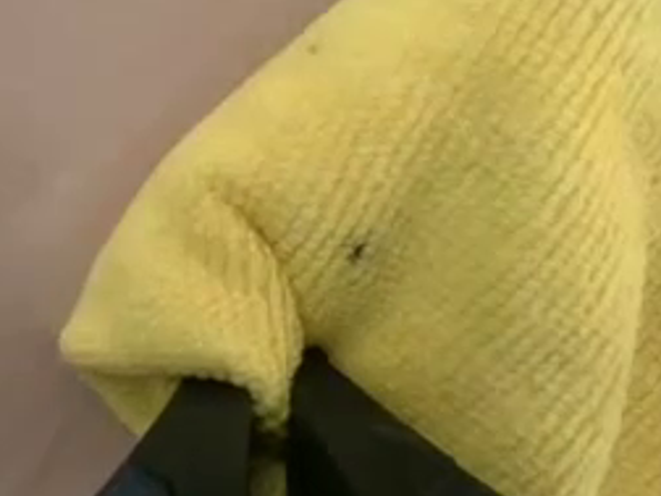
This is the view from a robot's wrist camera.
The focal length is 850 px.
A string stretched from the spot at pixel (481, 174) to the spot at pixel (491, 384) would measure 0.024 meters.
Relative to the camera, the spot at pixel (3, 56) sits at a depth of 0.088 meters.
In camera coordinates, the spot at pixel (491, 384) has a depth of 0.101 meters.
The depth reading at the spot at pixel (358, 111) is 0.101 meters.
